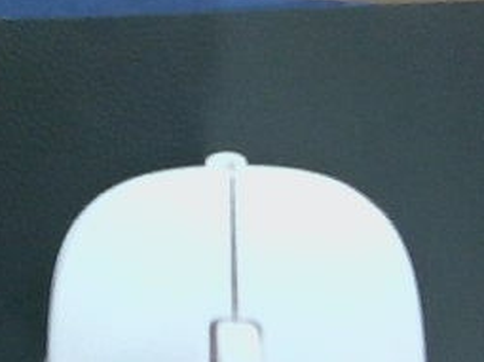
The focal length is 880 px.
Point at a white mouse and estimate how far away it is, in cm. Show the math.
Pixel: (238, 347)
Endpoints: (48, 328), (422, 328)
Size in the image = 422 − 48 = 374 px
True size ≈ 5.7 cm
Depth = focal length × true size / size in the image = 880 × 5.7 / 374 = 13.4 cm
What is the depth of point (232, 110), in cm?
21.8
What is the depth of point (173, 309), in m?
0.134
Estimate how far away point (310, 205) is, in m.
0.135
